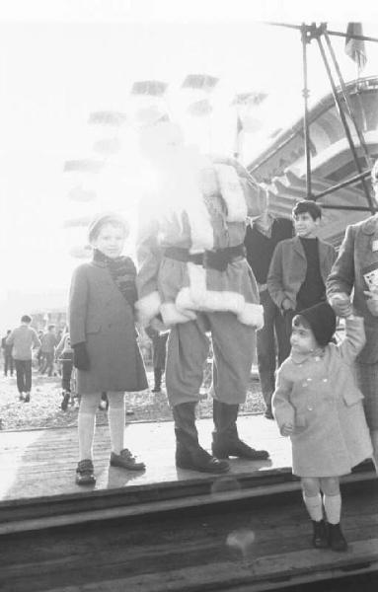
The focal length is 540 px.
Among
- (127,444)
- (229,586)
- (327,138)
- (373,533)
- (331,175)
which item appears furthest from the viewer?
(327,138)

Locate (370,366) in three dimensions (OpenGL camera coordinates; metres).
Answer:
(0.84, -0.33, -2.50)

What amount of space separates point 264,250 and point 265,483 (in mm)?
2308

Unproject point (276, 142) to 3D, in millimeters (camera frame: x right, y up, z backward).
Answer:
(2144, 3746, -13180)

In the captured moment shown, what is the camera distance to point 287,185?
779cm

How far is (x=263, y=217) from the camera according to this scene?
129 inches

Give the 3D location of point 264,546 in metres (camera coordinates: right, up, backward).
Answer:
(0.34, -1.12, -2.43)

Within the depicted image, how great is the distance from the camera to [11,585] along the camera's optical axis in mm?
2133

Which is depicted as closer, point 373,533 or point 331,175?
point 373,533

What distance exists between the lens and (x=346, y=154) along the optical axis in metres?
8.91

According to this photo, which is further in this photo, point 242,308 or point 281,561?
point 242,308

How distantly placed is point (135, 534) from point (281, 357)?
7.17 ft

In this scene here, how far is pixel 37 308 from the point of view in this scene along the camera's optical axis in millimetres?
43094

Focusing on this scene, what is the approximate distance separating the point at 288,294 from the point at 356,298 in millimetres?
1341

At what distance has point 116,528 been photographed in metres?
2.52

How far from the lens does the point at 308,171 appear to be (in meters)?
4.98

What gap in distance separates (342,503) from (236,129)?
60.4 ft

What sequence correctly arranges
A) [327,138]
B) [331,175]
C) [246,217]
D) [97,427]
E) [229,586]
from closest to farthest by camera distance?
1. [229,586]
2. [246,217]
3. [97,427]
4. [331,175]
5. [327,138]

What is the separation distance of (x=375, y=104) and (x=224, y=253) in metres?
9.82

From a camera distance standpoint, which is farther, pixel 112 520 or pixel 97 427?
pixel 97 427

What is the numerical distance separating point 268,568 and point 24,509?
111 cm

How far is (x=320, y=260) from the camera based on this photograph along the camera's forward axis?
3.95m

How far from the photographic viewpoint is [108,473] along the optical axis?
286 centimetres
